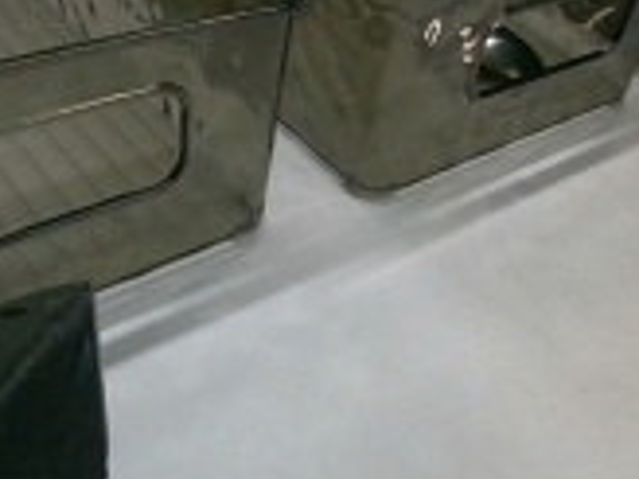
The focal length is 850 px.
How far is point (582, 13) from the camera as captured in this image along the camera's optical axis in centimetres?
31.9

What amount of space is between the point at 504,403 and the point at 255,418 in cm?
6.7

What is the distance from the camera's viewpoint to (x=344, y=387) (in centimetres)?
21.9

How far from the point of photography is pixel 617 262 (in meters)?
0.274

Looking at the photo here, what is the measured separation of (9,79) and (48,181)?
9.1 cm

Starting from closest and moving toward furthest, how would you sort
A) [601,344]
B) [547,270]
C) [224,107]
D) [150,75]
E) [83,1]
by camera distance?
[150,75] < [224,107] < [601,344] < [547,270] < [83,1]

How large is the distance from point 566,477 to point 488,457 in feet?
0.066

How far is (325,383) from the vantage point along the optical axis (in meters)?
0.220

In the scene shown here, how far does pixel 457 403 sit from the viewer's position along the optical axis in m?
0.221

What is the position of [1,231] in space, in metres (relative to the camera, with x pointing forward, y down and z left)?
(0.241, -0.002, 0.089)

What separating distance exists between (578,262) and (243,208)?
110mm

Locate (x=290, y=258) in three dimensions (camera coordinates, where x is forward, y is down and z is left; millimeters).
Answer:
(253, 6, 8)

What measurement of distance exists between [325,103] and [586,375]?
0.387 ft

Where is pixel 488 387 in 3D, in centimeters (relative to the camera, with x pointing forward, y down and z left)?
(22.6, 4.0, -4.6)

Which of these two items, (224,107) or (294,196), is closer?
(224,107)

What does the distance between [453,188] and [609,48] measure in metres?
0.087

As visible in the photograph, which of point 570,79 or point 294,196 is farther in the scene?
point 570,79

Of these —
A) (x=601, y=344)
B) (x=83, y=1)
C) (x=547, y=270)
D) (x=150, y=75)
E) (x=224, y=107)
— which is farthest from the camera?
(x=83, y=1)

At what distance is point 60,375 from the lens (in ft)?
0.286

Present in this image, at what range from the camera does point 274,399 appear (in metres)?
0.214

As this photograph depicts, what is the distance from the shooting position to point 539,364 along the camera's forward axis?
236mm

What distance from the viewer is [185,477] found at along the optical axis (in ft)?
0.634

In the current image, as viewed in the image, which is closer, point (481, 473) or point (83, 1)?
point (481, 473)
